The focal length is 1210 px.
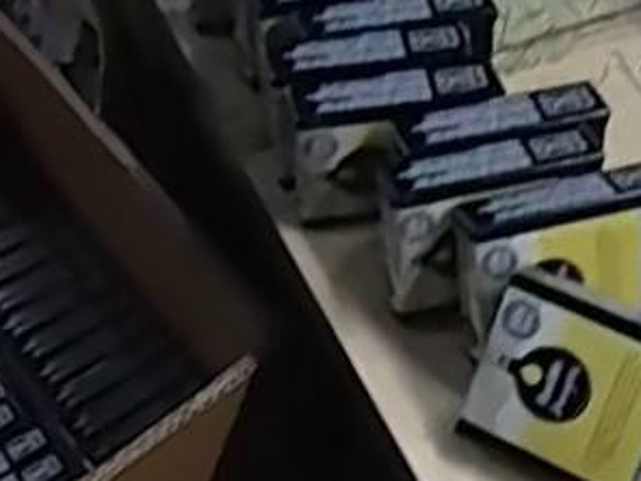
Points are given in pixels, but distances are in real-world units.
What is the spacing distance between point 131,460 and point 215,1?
194 mm

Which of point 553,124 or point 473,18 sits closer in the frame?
point 553,124

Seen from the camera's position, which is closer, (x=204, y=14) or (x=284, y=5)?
(x=284, y=5)

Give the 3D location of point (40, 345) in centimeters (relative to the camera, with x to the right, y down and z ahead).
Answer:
(-14.4, 5.4, 62.6)

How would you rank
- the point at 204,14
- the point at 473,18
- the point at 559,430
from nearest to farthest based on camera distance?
the point at 559,430 < the point at 473,18 < the point at 204,14

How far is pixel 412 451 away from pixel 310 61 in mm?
140

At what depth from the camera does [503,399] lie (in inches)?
14.36

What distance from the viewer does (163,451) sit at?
44.8 centimetres

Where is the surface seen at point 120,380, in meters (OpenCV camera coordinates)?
(-0.099, 0.069, 0.602)

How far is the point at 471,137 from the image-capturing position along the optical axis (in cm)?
39.7

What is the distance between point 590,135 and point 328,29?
0.334 feet

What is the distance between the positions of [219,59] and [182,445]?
0.161 meters

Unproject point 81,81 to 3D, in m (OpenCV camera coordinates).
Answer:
(-0.173, -0.115, 0.878)

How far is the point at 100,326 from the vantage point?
0.622m

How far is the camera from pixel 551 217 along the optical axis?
0.374 meters

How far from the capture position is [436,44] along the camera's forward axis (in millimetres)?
428

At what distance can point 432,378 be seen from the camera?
409mm

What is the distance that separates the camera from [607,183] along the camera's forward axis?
380mm

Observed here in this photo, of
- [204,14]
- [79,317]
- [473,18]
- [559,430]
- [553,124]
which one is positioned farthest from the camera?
[79,317]

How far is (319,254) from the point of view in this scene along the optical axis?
0.441m

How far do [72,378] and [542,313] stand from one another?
321mm

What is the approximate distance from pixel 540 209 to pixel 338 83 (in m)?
0.087

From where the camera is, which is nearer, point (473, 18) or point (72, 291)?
point (473, 18)
